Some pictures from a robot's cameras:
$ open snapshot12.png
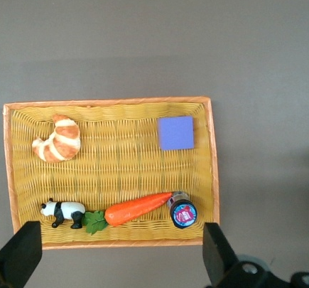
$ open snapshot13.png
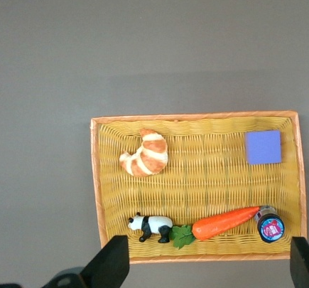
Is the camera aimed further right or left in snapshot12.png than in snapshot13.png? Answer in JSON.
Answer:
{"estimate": "right"}
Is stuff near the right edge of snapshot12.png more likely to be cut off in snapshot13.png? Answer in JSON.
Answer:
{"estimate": "yes"}
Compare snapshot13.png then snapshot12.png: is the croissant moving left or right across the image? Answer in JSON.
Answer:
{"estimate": "left"}
